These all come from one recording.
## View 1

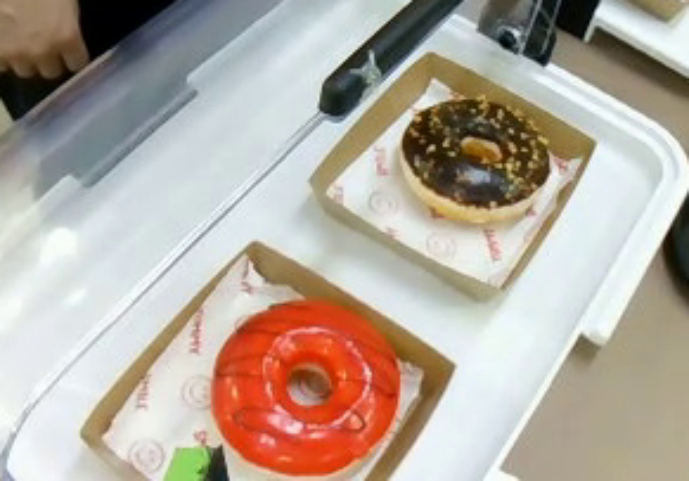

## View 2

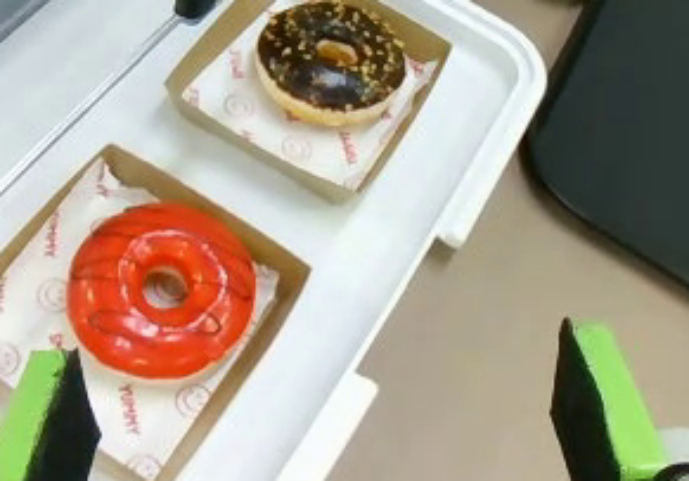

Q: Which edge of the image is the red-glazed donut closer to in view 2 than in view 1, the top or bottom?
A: top
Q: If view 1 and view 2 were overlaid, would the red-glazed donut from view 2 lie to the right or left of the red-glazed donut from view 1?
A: left
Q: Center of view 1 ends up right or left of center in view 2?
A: left
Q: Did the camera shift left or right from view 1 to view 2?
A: right
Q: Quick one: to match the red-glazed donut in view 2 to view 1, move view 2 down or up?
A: down
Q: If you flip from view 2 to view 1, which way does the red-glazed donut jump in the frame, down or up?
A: down
